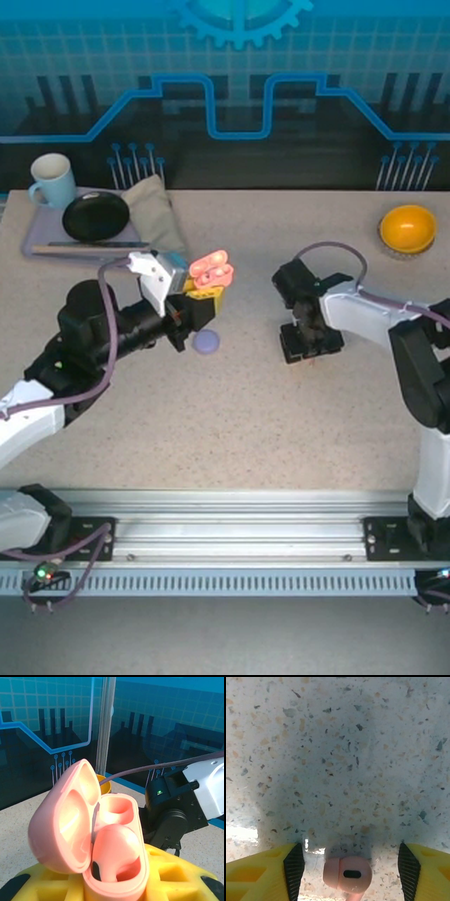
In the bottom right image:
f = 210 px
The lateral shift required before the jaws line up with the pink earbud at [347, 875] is 0.001 meters left.
